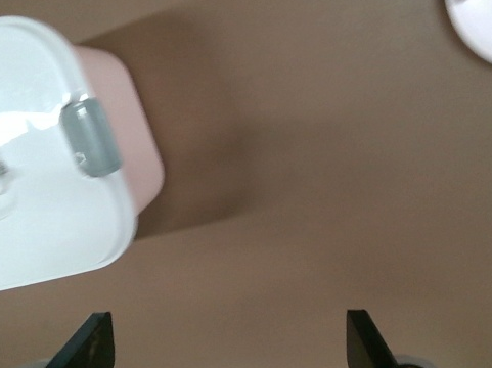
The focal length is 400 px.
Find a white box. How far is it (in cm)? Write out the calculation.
Pixel: (8, 183)
Endpoints: (31, 19), (31, 283)
Span in the image = 283 - 19 = 264 px
Physical span: about 25.0 cm
Depth = focal length * physical span / span in the image = 400 * 25.0 / 264 = 37.9 cm
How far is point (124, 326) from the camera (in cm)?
58.3
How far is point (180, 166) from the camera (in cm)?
49.8
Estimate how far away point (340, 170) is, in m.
0.459
